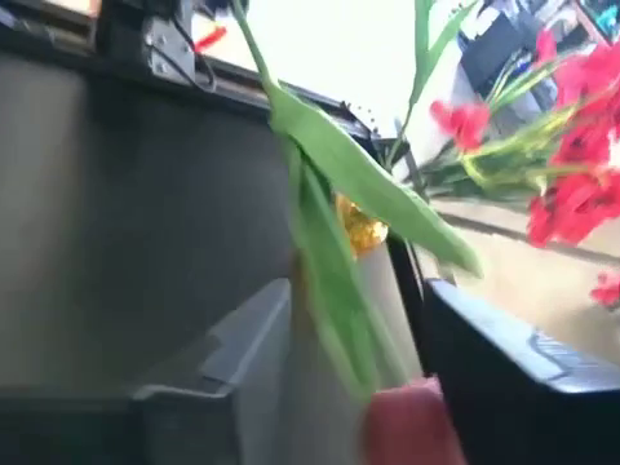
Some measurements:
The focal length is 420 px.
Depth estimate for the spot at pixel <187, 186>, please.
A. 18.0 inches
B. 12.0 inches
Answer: A
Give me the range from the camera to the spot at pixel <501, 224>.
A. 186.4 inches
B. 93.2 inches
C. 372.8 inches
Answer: B
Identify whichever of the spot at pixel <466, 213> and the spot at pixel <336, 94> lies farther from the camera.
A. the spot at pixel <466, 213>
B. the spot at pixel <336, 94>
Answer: A
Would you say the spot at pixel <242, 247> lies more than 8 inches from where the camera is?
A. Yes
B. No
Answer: A
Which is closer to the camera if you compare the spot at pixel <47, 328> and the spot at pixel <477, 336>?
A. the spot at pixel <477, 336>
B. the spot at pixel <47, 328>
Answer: A
